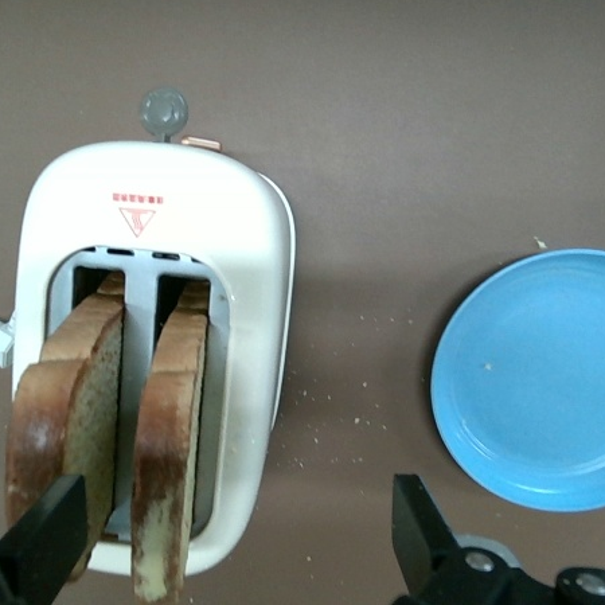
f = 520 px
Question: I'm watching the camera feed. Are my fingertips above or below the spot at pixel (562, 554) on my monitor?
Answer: above

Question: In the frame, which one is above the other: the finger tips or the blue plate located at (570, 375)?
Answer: the blue plate located at (570, 375)

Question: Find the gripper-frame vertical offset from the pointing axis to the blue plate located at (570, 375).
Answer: down: 2.5 cm

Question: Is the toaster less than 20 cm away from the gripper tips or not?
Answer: yes

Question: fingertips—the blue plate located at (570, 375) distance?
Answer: 33.1 cm

